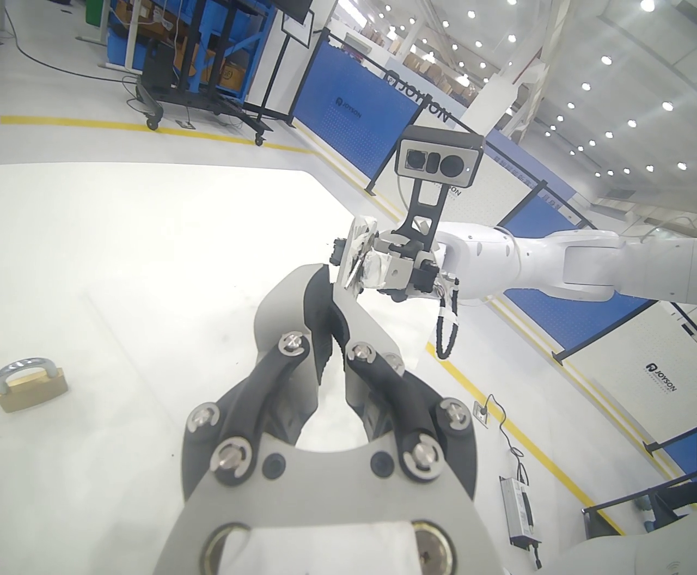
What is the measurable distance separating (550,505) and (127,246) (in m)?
2.13

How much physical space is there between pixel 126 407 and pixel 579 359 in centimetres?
385.1

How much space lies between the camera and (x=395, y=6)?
4.57 m

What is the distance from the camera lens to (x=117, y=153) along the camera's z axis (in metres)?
1.44

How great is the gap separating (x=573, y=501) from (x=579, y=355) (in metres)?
1.89

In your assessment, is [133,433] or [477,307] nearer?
[133,433]

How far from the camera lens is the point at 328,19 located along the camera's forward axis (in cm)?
287.7

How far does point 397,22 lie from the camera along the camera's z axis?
4.78m

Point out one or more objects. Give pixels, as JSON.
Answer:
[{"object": "padlock", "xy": [32, 383]}]

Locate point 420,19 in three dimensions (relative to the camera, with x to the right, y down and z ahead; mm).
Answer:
(1635, -5371, 4836)

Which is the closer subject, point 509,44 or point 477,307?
point 477,307

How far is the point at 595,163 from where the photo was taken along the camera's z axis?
5.02m

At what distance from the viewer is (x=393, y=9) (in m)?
4.60

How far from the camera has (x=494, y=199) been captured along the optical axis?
8.800ft

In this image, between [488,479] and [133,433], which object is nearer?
[133,433]

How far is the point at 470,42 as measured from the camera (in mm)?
4997

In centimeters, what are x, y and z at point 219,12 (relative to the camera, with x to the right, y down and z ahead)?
(-99.0, -228.5, 197.1)

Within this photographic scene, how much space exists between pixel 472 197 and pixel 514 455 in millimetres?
2408
